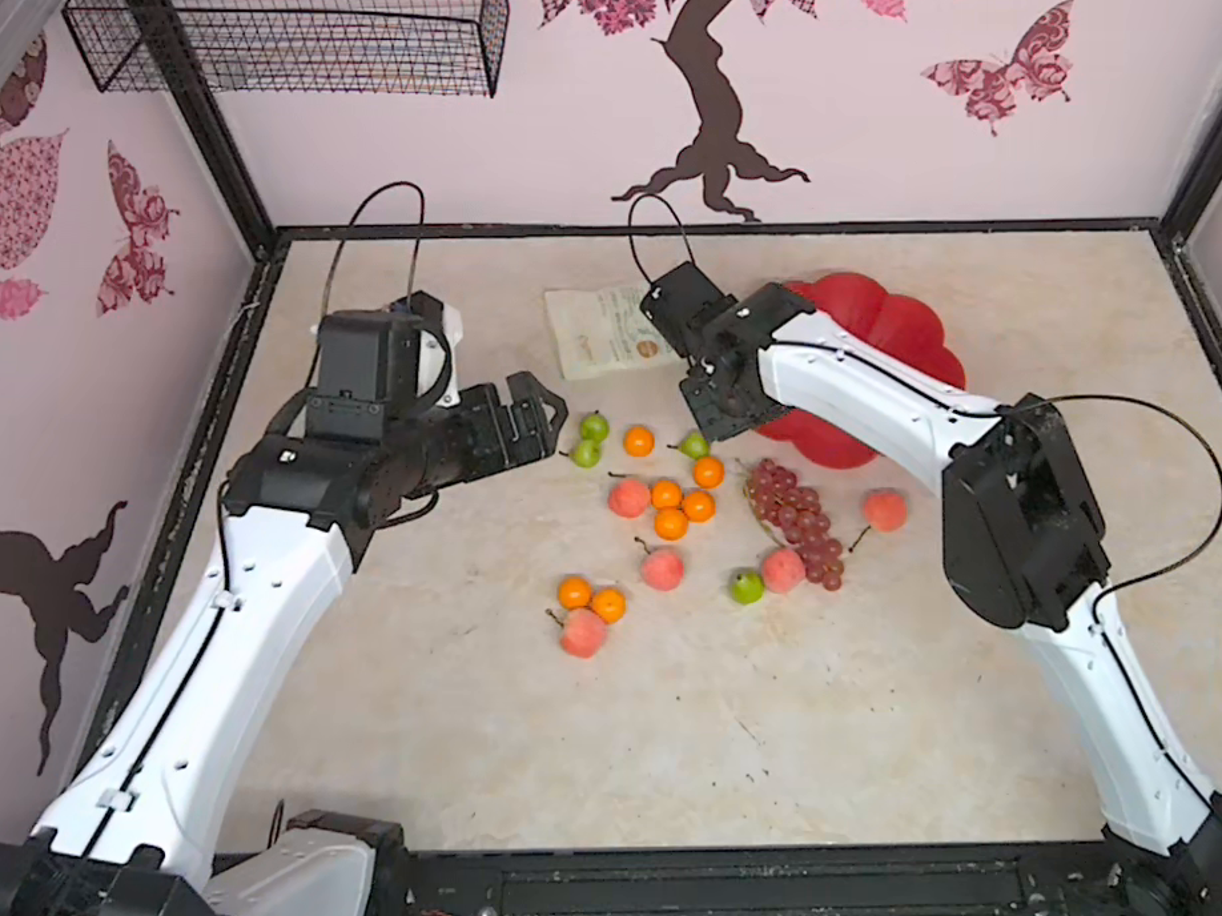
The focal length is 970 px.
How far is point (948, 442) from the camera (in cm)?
60.6
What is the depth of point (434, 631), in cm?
90.6
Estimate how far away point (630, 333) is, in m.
1.12
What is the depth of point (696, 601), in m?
0.93
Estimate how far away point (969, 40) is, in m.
1.09
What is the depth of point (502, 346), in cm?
111.5
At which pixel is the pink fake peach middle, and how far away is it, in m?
(662, 569), 0.906 m
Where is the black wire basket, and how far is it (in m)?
(153, 27), 0.975 m
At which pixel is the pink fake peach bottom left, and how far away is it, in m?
(583, 634), 0.867 m
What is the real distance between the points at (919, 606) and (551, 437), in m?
0.42
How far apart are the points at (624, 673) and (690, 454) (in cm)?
23.3
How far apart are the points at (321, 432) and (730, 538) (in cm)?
48.1
